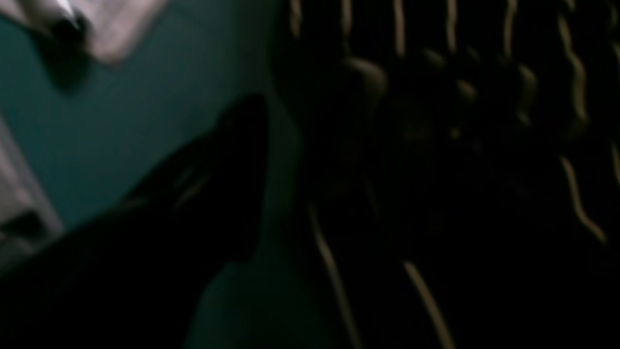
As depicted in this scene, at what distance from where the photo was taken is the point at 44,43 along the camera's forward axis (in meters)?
0.186

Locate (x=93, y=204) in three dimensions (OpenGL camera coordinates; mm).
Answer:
(-91, -12, -170)

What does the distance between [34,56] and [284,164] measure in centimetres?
12.6

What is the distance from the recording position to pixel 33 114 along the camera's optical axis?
178 mm

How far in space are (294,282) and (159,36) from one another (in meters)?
0.134

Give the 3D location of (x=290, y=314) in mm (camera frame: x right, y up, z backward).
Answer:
(-8, -59, -166)

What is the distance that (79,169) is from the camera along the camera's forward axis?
0.569 feet

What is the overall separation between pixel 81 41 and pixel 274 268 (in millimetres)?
138

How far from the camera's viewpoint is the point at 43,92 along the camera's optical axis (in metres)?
0.181

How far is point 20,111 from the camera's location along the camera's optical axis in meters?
0.178

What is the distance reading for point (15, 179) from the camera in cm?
15.5

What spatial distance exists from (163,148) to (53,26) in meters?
0.074

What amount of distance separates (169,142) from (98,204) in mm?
39

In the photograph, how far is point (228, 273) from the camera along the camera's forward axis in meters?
0.168

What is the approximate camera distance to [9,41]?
185mm

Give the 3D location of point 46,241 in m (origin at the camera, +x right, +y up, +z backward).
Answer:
(-0.099, -0.025, -0.153)

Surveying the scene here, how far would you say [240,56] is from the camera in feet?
0.628

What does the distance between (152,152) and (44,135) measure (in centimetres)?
4.7
